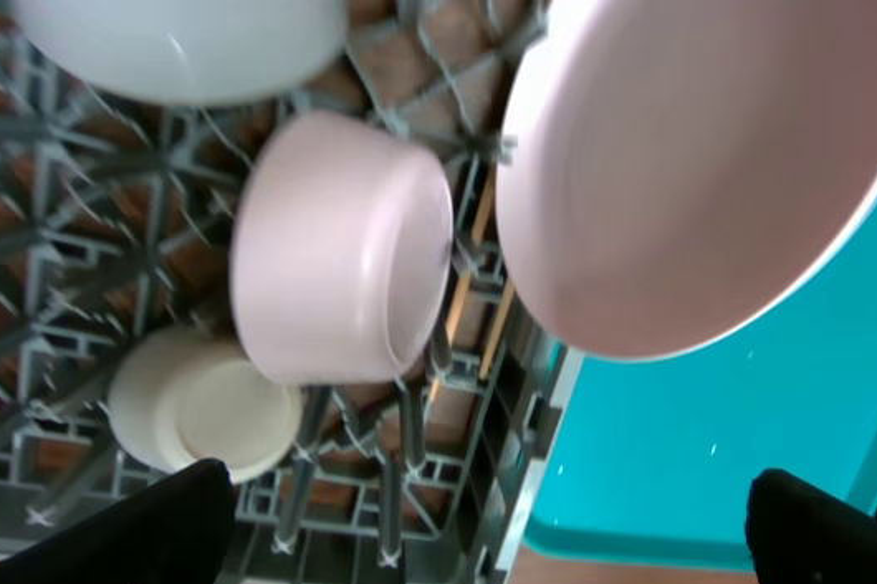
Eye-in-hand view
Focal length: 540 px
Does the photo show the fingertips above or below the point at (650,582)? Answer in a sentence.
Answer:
In the photo, the fingertips are above the point at (650,582).
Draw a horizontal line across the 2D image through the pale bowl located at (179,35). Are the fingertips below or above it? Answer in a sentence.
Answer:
In the 2D image, the fingertips are below the pale bowl located at (179,35).
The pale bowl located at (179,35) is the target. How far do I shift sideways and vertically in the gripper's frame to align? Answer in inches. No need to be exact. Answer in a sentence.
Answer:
To line the gripper up with the pale bowl located at (179,35) in its own frame, it should move 4 inches to the left and 3 inches up.
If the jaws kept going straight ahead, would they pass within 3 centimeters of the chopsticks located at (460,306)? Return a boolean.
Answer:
false
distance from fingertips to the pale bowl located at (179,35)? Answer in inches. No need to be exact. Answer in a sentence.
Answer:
The pale bowl located at (179,35) lies roughly 7 inches from the fingertips.
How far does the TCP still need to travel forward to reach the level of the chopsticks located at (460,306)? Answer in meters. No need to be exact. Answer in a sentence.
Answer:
The fingertips would come level with the chopsticks located at (460,306) after a forward move of 0.20 meters.
